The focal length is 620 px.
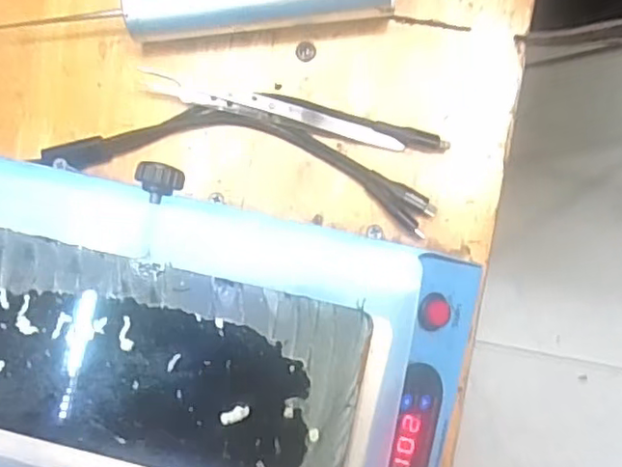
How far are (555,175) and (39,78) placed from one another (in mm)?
835

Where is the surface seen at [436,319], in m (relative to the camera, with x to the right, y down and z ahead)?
(0.056, 0.039, 0.282)

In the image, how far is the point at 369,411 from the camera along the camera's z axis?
0.212m

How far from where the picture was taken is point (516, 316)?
3.366ft

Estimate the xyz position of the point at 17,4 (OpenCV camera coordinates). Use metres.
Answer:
(-0.170, -0.133, 0.348)

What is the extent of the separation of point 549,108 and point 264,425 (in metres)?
0.873

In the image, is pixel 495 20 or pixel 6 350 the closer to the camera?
pixel 6 350

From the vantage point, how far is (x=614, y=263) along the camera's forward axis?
39.36 inches

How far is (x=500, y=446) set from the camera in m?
1.037

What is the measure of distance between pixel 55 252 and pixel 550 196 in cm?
91.3

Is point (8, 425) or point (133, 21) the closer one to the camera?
point (8, 425)

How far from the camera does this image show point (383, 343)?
21.2 cm

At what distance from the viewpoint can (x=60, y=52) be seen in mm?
349

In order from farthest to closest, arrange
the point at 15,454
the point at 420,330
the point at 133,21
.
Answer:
the point at 133,21
the point at 420,330
the point at 15,454

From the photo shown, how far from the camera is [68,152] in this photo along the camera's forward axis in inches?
13.08

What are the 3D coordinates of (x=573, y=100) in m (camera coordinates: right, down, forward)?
(0.390, -0.198, 0.945)

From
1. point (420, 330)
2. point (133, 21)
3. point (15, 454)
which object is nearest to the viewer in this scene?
point (15, 454)

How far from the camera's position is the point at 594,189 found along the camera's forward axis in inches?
38.90

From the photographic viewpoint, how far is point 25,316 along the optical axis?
0.693 feet

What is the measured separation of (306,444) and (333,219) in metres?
0.161

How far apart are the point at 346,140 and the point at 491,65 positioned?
3.49 inches
